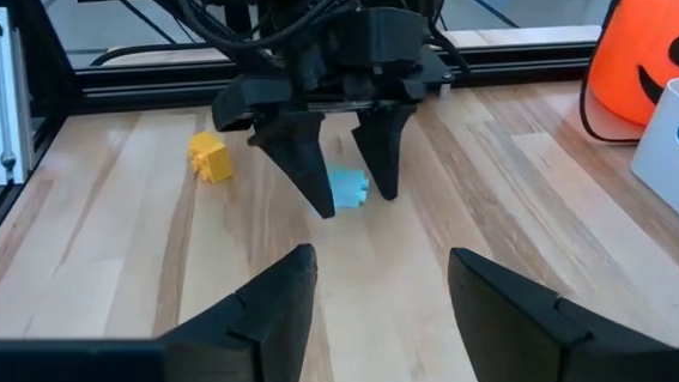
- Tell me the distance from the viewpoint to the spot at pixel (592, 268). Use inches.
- approx. 10.9 inches
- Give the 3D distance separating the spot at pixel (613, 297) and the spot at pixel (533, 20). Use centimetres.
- approx. 353.0 centimetres
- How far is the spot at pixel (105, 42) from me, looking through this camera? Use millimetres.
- approx. 2490 millimetres
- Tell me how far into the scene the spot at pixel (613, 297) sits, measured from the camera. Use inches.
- approx. 10.2 inches
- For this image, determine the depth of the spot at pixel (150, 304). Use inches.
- approx. 9.9 inches
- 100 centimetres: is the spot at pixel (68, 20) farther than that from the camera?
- yes
